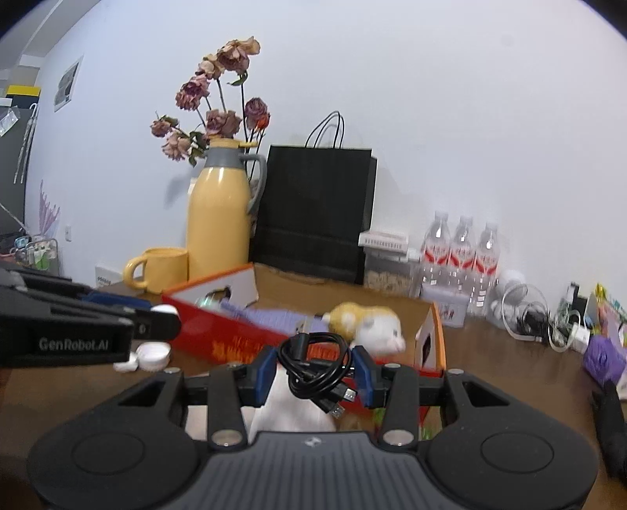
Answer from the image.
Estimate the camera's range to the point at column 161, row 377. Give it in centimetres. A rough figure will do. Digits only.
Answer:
8
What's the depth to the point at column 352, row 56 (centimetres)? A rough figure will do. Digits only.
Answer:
61
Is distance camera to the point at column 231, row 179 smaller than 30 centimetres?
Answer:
No
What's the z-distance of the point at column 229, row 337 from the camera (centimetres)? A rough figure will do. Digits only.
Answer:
30
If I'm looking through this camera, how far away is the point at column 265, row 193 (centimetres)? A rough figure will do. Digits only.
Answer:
67
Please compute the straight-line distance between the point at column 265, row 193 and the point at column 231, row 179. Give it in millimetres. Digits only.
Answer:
130
